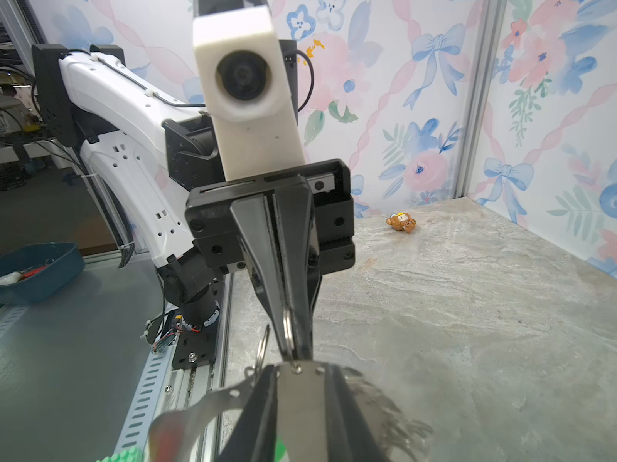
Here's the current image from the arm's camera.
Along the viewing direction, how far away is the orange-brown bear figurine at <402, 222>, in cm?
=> 66.6
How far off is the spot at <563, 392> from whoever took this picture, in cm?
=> 33.8
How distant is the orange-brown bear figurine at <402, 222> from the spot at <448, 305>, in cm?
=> 24.4
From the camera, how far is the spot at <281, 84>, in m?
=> 0.111
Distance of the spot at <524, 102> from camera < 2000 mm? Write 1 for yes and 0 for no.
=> 1
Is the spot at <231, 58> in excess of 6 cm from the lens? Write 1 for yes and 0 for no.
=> 1
